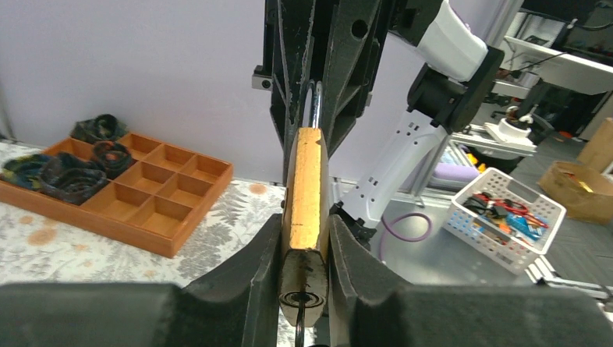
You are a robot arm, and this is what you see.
Operator: Estimate depth: the point at (462, 332). I need it in cm. Answer in a sentence.
Robot: That's 3.1 cm.
Operator: For the point at (496, 243) and the point at (572, 220), whose distance to the camera is larger? Answer in a sentence.
Robot: That would be the point at (572, 220).
Operator: How much distance separates the camera from the point at (410, 26)? I need it in cm. Tell me briefly.
Robot: Roughly 29.5 cm from the viewpoint.
